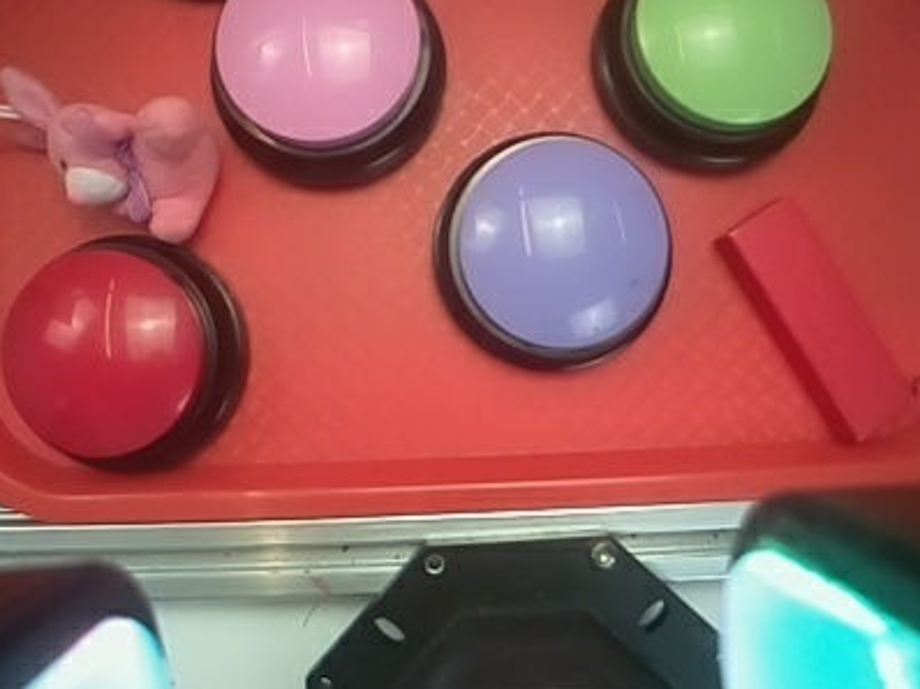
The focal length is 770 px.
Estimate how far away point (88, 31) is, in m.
0.285
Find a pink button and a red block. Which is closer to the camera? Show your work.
Pink button: pixel (324, 56), depth ≈ 25.2 cm
Red block: pixel (814, 317), depth ≈ 27.9 cm
Depths: 25.2 < 27.9
Closer: pink button
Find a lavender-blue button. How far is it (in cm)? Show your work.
Pixel: (562, 246)
Endpoints: (438, 252), (671, 252)
Span in pixels = 671 − 438 = 233 px
True span ≈ 8.0 cm
Distance from the camera = focal length × true span ÷ span in pixels = 770 × 8.0 ÷ 233 = 26.4 cm
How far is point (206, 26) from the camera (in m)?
0.286
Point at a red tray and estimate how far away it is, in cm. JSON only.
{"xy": [359, 445], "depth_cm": 28.2}
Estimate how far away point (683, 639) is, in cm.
26.5
